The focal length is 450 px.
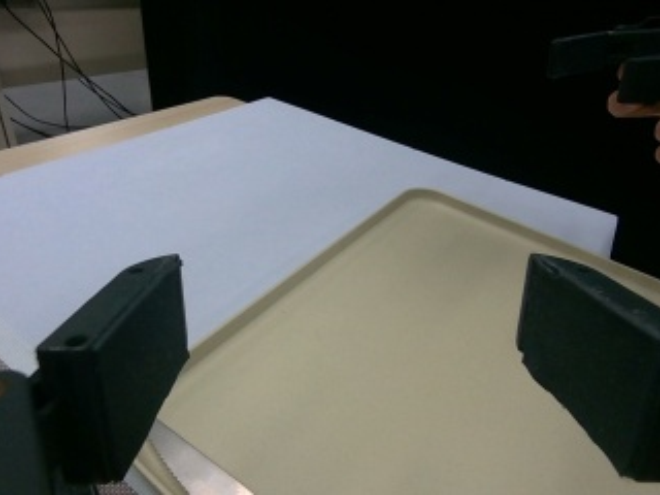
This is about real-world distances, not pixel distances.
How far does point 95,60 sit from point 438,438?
2235 millimetres

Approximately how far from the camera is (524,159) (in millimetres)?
850

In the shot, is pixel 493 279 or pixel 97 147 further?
pixel 97 147

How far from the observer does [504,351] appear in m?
0.317

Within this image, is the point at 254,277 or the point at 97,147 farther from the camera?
the point at 97,147

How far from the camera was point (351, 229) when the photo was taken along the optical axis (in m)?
0.399

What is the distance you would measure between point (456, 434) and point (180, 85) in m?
1.346

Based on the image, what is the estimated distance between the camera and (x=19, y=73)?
5.744ft

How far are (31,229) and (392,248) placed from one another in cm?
30.3

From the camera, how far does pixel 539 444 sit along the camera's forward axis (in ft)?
0.853

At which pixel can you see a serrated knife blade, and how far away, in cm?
[190,469], 22.0 cm

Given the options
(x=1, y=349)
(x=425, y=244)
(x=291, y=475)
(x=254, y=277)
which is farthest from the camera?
(x=425, y=244)

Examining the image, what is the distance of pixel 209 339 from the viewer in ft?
0.904

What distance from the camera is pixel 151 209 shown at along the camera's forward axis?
1.334 ft

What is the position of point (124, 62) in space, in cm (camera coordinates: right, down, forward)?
(-95.8, -86.1, 205.3)

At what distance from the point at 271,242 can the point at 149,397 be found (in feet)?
1.039

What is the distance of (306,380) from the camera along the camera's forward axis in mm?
273

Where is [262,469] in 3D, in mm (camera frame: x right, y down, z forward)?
(-34, 112, 224)
